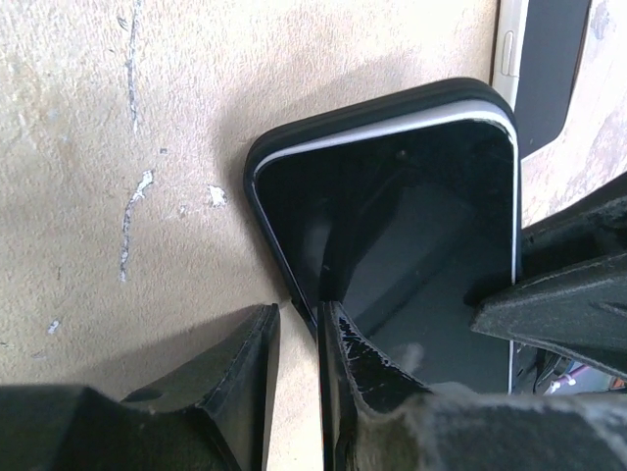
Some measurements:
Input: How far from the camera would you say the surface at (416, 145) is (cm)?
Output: 11.0 cm
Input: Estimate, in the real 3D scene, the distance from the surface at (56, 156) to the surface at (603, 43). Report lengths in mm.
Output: 319 mm
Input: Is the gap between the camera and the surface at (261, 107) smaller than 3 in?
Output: No
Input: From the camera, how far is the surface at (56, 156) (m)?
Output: 0.093 m
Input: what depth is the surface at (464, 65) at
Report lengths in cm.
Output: 17.9 cm
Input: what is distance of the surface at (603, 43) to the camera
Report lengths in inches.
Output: 10.5 in
